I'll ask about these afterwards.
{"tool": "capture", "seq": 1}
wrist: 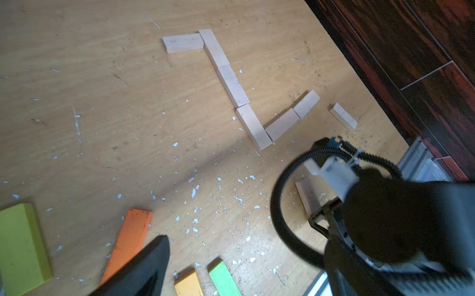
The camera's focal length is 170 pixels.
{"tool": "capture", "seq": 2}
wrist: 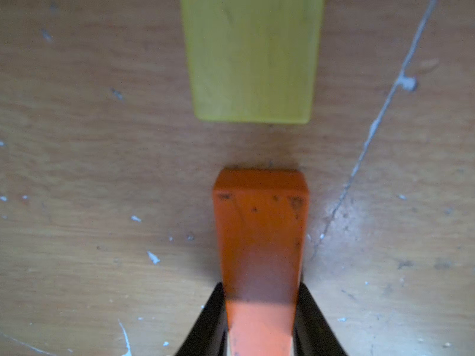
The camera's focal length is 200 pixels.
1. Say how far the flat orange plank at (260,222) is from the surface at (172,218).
It comes to 1.5 in.
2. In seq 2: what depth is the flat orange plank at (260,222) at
Somewhere near 2.4 in.
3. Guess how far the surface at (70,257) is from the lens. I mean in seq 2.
About 3.9 in from the camera.
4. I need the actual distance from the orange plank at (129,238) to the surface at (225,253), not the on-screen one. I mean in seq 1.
I'd say 5.2 in.
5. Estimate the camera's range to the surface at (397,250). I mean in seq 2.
About 3.0 in.
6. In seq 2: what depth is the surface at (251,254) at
Maybe 2.6 in.
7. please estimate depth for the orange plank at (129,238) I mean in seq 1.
Roughly 8.4 in from the viewpoint.
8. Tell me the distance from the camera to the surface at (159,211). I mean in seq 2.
The depth is 3.2 in.
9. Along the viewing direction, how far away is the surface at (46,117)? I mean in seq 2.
Maybe 2.8 in.
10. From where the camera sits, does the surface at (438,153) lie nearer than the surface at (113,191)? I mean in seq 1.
No
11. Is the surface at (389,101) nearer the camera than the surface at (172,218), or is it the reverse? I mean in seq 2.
It looks like the surface at (389,101) is nearer.
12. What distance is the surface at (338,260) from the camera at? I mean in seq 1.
Around 3.2 in.
